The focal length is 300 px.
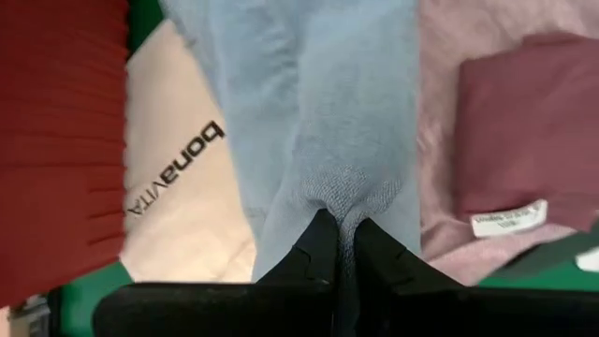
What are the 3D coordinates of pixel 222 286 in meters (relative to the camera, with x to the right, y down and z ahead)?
(-0.009, 0.013, 0.035)

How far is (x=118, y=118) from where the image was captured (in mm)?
402

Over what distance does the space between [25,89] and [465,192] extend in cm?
39.6

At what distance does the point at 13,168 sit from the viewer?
0.862 feet

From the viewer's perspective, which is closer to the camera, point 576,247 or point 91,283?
point 576,247

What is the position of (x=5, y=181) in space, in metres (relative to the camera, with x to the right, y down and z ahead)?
(-0.254, 0.008, 0.257)

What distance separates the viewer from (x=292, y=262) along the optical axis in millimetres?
67

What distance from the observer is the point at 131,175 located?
0.42 metres

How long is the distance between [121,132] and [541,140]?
1.530 ft

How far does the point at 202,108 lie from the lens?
0.40m

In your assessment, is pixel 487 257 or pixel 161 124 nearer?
pixel 487 257

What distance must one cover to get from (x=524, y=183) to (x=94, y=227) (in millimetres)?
446

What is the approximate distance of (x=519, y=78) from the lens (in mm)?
236

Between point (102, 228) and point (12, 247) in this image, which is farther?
point (102, 228)

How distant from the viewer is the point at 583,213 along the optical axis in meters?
0.24

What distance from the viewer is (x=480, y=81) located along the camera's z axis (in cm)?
24.7

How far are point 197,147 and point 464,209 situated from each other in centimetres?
31.9
